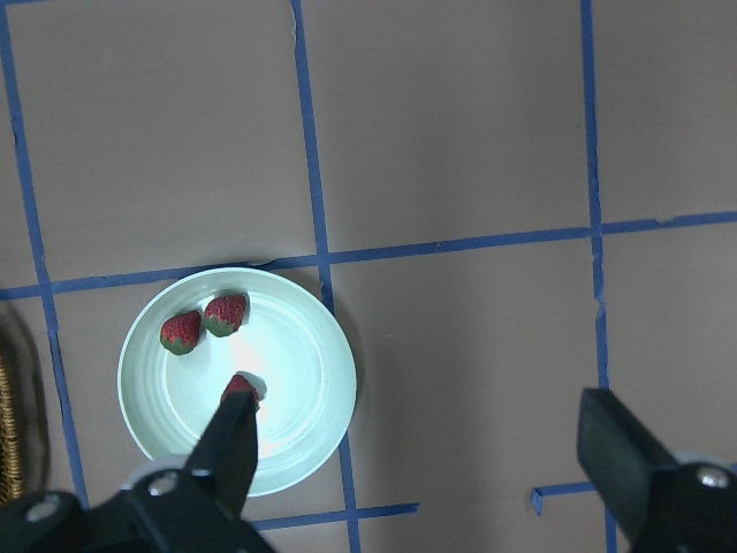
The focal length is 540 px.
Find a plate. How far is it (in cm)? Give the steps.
Pixel: (301, 347)
Edges: (126, 333), (350, 418)
Apparent size = √((350 − 126)² + (418 − 333)²) = 240 px
Real size ≈ 19.9 cm
Depth = focal length × real size / apparent size = 540 × 19.9 / 240 = 44.8 cm
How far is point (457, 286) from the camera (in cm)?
47.3
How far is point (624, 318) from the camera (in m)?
0.48
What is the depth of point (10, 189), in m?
0.45
